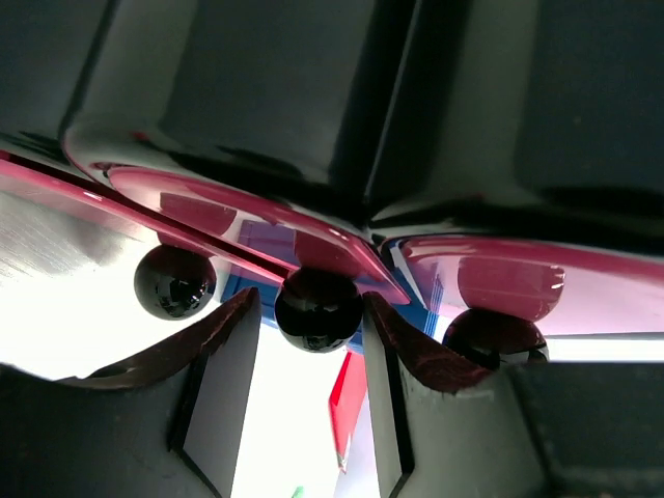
What's the distance from my viewpoint to the point at (68, 114)?
A) 0.06 metres
B) 0.03 metres
C) 0.02 metres
D) 0.01 metres
A
Estimate the camera's range to the point at (364, 468).
A) 0.88 metres
B) 1.50 metres
A
How do the point at (74, 258) and the point at (138, 164) compare, which is closer to the camera?
A) the point at (138, 164)
B) the point at (74, 258)
A
What's the distance to the point at (104, 150) from the camera position?
A) 0.06 metres
B) 0.09 metres
A
